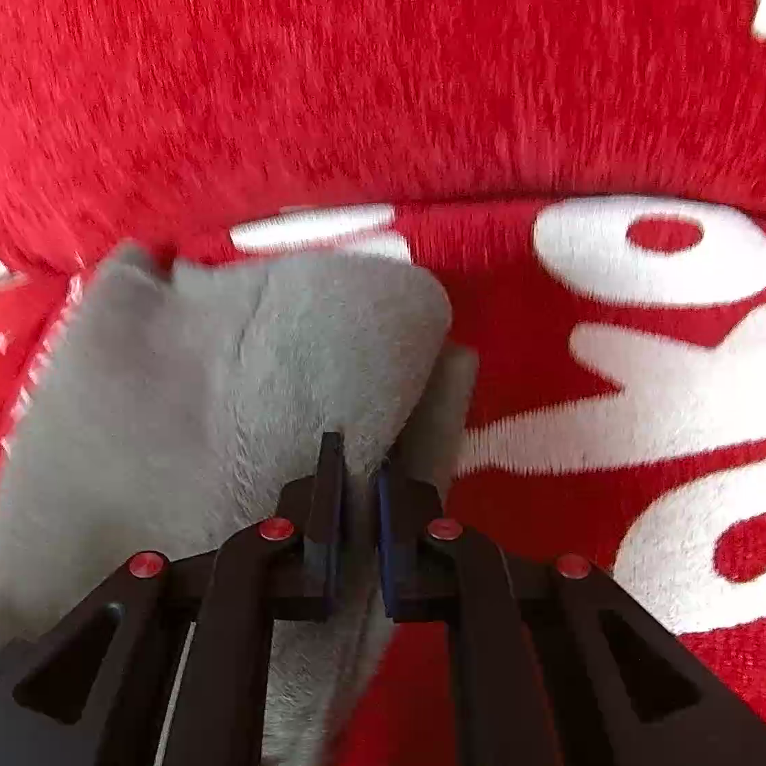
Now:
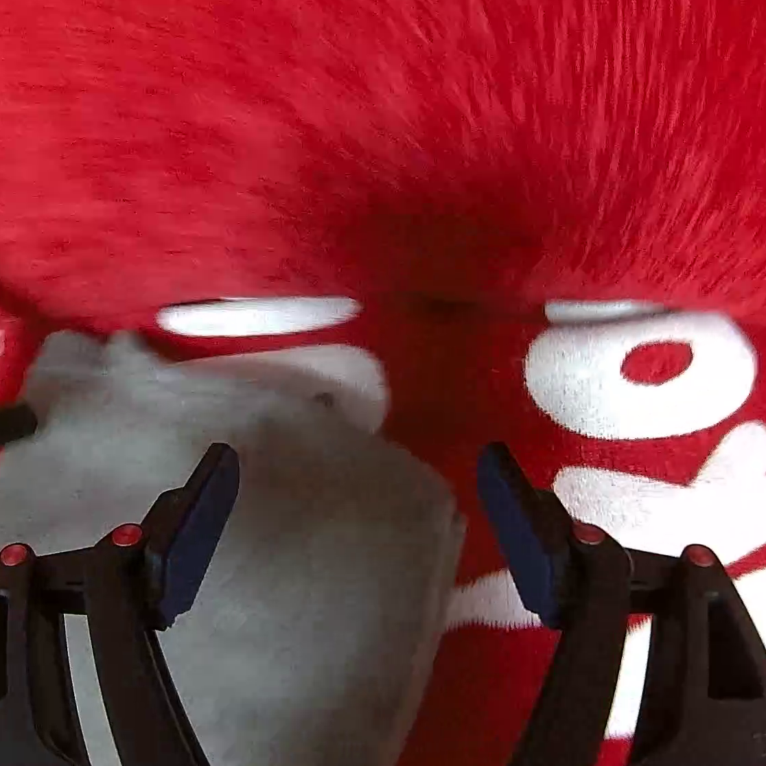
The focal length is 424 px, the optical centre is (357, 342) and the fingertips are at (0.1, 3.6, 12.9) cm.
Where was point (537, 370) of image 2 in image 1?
[545, 238]
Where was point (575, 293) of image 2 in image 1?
[573, 169]
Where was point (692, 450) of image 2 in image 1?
[714, 319]
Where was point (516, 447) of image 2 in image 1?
[528, 303]
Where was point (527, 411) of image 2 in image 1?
[539, 272]
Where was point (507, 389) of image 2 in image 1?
[519, 255]
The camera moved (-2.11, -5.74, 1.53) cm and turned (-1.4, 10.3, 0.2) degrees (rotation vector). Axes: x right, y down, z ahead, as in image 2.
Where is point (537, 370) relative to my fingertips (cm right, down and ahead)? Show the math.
Same point in image 1: (545, 238)
Lens distortion: too large to triangulate
Depth by eye ≈ 15.2 cm
Right of the camera ≈ 6.9 cm
Down from the camera ≈ 1.1 cm
Offset = (right, down, depth) − fingertips = (6.9, 1.1, 15.2) − (0.1, 3.6, 12.9) = (6.8, -2.5, 2.3) cm
If I closed now, would that point be between the fingertips? no
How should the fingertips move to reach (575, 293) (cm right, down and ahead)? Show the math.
Same point in image 1: (573, 169)
Lens distortion: too large to triangulate
Depth by eye ≈ 15.0 cm
Right of the camera ≈ 8.6 cm
Down from the camera ≈ -1.9 cm
Offset = (right, down, depth) − fingertips = (8.6, -1.9, 15.0) − (0.1, 3.6, 12.9) = (8.5, -5.5, 2.1) cm
If I closed now, would that point be between the fingertips? no
